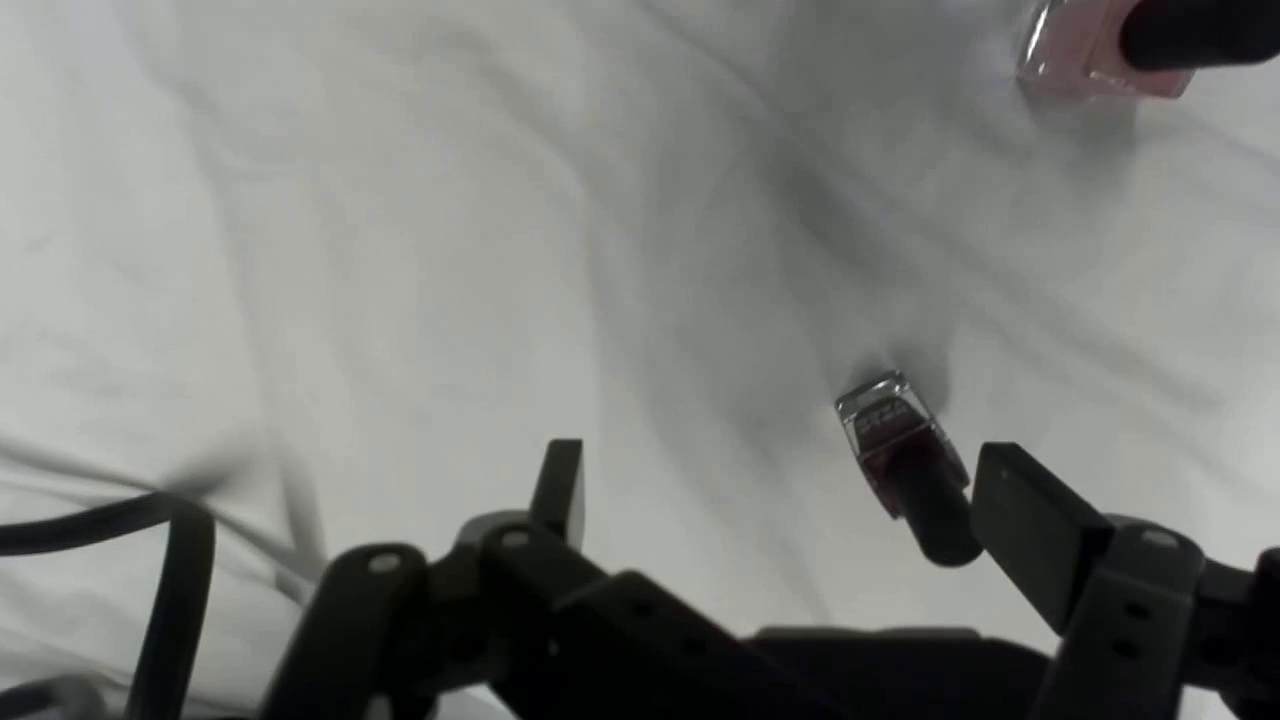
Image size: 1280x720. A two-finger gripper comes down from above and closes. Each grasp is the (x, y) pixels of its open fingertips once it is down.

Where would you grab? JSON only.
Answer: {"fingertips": [[845, 525], [989, 416]]}

